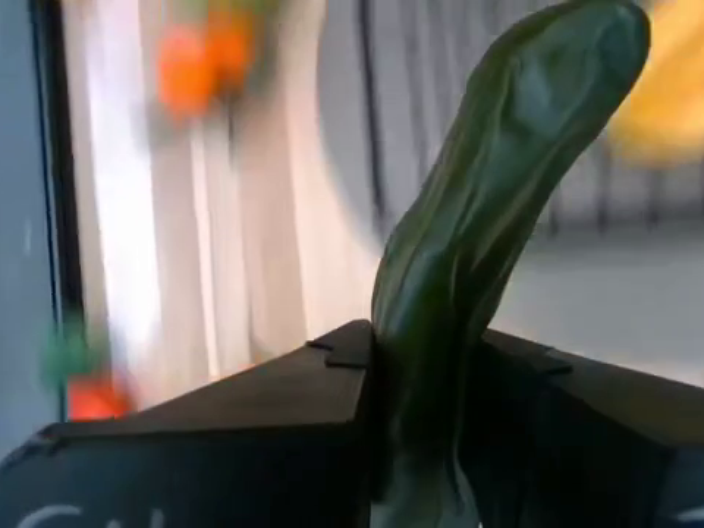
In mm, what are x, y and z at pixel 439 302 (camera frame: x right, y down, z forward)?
(16, 7, 85)

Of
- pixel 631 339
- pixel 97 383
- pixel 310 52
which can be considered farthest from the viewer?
pixel 97 383

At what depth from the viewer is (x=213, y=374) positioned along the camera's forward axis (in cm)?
38.0

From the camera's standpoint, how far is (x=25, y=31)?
528 millimetres

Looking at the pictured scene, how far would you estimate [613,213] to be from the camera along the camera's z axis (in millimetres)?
255

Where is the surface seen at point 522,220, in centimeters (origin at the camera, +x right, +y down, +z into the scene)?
(3.1, -0.8, 8.5)

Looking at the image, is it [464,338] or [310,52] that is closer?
[464,338]

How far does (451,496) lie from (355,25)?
0.32 metres

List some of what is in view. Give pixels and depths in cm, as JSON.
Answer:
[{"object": "long dark green vegetable", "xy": [492, 220], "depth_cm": 8.3}]

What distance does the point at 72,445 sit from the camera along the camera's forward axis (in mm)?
39

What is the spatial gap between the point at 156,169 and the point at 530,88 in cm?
39.9

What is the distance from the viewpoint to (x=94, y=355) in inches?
17.39

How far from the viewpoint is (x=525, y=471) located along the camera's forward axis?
68 mm

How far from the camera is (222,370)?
0.38 metres

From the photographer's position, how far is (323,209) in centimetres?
34.1

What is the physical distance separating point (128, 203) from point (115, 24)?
172 millimetres

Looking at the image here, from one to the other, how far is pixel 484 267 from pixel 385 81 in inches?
10.55

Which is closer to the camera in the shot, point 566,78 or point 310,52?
point 566,78
